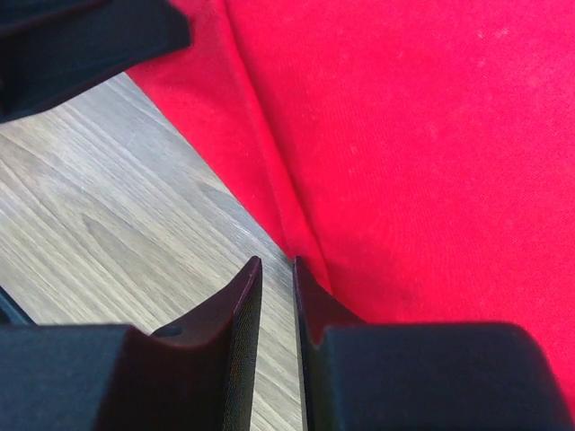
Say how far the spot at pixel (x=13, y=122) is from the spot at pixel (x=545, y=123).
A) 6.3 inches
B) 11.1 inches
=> B
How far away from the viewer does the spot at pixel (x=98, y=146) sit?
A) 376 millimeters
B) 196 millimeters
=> B
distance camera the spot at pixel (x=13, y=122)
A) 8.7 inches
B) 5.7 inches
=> A
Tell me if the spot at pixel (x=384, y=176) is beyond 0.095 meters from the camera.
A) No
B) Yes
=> B
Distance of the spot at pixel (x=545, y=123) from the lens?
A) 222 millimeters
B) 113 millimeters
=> B
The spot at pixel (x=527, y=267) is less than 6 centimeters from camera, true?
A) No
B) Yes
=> A
